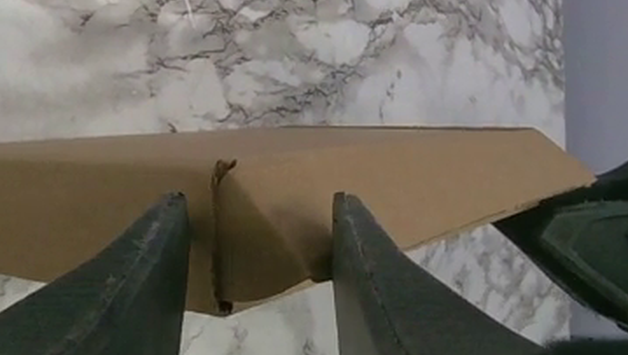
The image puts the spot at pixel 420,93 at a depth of five hundred fifteen millimetres.
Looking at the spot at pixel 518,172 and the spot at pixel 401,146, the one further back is the spot at pixel 518,172.
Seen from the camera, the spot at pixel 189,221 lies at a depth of one hundred forty-seven millimetres.
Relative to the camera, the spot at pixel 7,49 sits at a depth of two hundred fifty-three millimetres.
